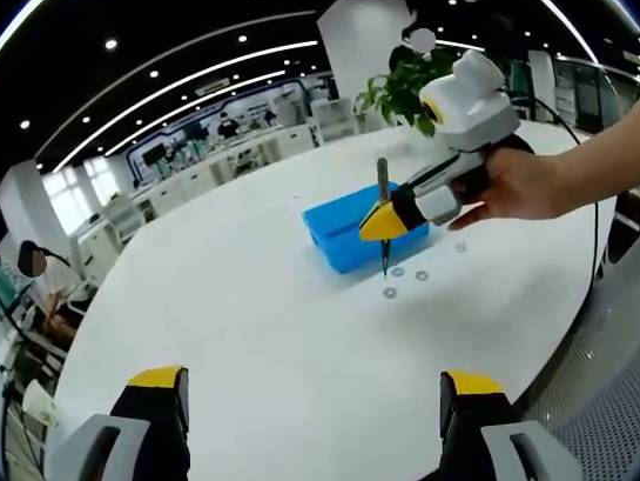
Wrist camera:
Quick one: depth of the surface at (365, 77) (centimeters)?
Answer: 281.6 cm
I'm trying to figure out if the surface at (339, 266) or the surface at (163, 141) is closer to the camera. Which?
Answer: the surface at (339, 266)
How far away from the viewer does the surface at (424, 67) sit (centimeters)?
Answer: 52.6 cm
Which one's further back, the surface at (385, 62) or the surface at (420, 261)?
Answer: the surface at (385, 62)
